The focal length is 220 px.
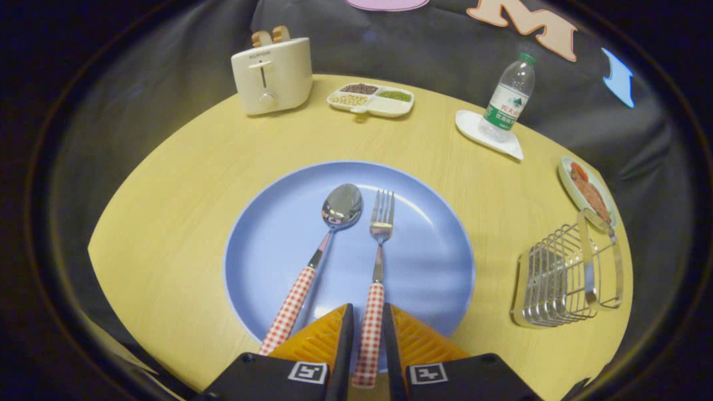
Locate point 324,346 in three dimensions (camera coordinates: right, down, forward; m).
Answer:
(-0.018, 0.080, 0.082)

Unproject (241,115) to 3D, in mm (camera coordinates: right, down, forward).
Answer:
(-239, -206, 370)

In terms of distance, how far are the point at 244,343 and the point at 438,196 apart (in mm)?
239

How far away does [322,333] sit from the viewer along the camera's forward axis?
95 mm

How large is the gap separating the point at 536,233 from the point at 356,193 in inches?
9.47

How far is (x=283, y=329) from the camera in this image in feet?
0.350

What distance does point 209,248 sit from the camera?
0.191m

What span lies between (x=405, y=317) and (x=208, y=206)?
0.259 metres

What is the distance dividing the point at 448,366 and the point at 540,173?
0.407 m

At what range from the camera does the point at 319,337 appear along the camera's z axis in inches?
3.59

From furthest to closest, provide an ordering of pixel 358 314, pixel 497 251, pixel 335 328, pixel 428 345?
pixel 497 251
pixel 358 314
pixel 335 328
pixel 428 345

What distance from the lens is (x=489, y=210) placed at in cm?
23.0

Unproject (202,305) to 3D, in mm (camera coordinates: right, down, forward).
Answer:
(-158, 111, 148)

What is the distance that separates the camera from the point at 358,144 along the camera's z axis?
0.297m

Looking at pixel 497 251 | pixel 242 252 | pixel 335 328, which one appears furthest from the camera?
pixel 497 251

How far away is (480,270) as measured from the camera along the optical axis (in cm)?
18.0

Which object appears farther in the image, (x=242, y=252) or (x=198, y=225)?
(x=198, y=225)

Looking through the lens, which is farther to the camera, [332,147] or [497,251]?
[332,147]

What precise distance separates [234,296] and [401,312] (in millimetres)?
126

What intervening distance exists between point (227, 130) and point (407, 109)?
330mm

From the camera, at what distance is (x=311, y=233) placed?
0.636ft

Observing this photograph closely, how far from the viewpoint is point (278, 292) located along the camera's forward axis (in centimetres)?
15.4

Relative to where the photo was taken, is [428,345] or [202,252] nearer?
[428,345]
